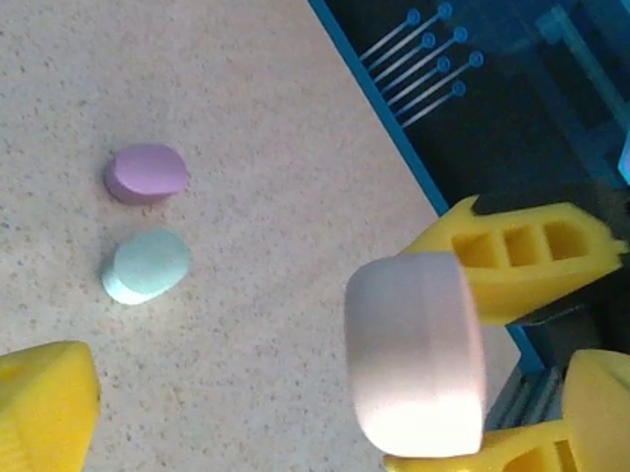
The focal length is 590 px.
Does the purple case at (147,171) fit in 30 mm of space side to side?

No

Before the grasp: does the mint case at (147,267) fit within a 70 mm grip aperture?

Yes

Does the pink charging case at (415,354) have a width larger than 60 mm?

No

